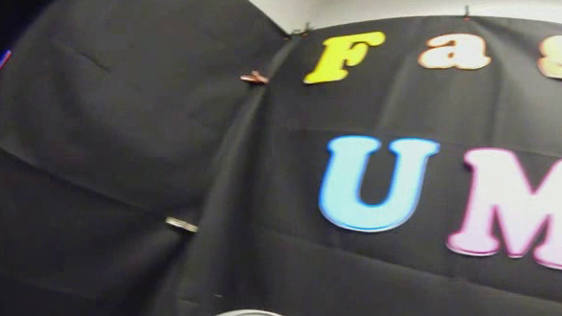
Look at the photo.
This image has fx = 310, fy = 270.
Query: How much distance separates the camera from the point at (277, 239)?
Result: 92.1 centimetres
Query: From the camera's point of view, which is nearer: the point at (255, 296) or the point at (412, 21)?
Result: The point at (255, 296)
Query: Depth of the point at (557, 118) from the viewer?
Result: 60.5 centimetres
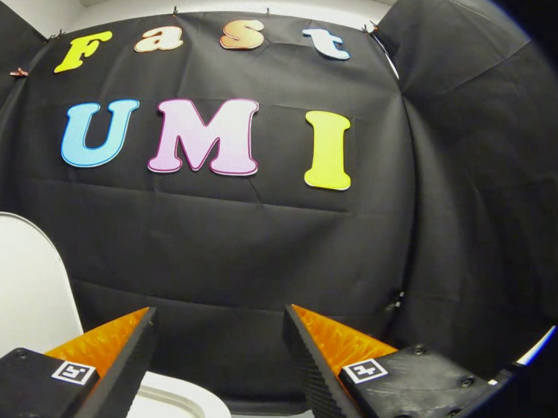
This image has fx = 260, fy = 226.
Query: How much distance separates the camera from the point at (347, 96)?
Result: 92.3 centimetres
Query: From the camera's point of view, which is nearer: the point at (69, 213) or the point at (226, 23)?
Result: The point at (69, 213)
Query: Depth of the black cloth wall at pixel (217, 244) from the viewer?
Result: 74.3 centimetres
